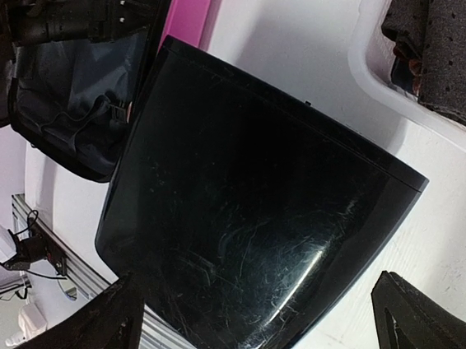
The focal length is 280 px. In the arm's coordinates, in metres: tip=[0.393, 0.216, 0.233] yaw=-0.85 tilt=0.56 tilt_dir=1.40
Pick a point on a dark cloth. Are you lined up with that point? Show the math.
Dark cloth: at (456, 17)
Spot straight below the gripper: (295, 246)
Offset right in the picture: about 0.118 m
Offset up in the picture: about 0.154 m
Picture right, in the arm's axes = (cos(yaw), sin(yaw)) = (cos(-0.85), sin(-0.85)) = (0.660, -0.751)
Picture up, in the arm's axes = (-sin(yaw), cos(yaw)) = (0.751, 0.660)
Move = offset right * picture right + offset up * picture up = 0.118 * (0.660, -0.751) + 0.154 * (0.751, 0.660) = (0.194, 0.013) m
Target = tip + move = (0.393, 0.216) + (0.194, 0.013) = (0.587, 0.229) m
Length of the move = sqrt(0.194^2 + 0.013^2) = 0.194 m
Lined up (within 0.02 m)? 0.194 >= 0.02, so no
